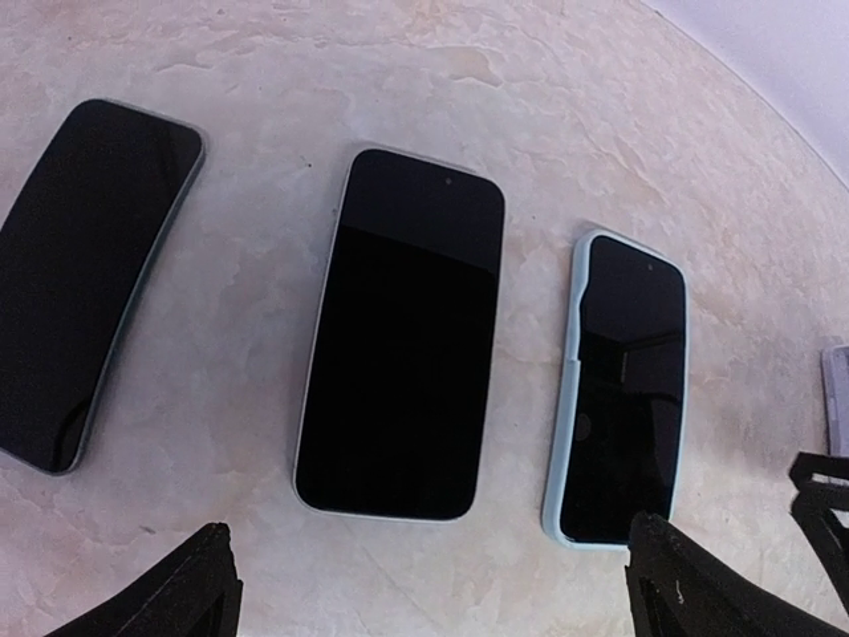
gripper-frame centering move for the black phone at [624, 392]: right 9.1 centimetres; down 3.3 centimetres
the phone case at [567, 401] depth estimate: 19.5 centimetres
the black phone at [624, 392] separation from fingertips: 14.3 centimetres
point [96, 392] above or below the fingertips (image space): above
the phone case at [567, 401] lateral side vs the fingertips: right
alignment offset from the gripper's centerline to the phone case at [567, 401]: right 6.0 centimetres; down 3.1 centimetres
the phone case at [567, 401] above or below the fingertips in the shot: above
